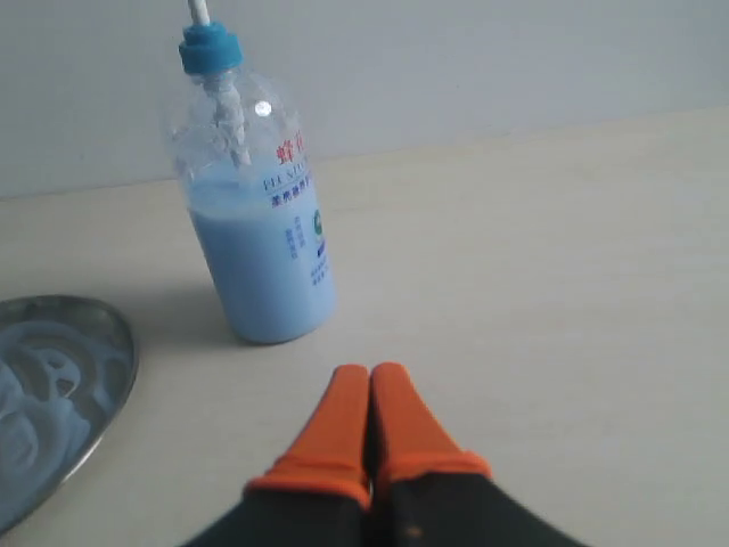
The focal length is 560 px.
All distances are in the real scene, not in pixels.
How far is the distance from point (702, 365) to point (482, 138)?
401 mm

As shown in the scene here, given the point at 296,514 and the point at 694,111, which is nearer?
the point at 296,514

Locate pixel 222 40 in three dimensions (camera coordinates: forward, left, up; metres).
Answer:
(0.326, 0.081, 0.121)

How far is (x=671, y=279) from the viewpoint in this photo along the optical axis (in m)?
0.420

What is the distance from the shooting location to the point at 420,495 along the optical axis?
0.072 meters

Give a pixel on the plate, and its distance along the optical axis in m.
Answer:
(116, 342), 0.435 m

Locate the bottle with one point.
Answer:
(264, 255)

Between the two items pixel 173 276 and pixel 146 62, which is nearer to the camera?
pixel 173 276

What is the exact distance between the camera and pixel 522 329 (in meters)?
0.394

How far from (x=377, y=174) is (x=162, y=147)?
10.57 inches

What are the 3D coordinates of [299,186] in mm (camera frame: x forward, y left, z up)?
(365, 42, 42)

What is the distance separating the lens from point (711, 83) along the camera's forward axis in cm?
65.6

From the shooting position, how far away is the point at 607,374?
352 mm

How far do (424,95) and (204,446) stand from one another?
0.464 meters

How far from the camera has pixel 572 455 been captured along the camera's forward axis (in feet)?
1.010

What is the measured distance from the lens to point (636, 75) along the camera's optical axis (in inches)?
25.55

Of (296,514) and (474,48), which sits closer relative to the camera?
(296,514)

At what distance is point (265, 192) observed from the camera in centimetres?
34.8

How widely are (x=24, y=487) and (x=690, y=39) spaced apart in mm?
736
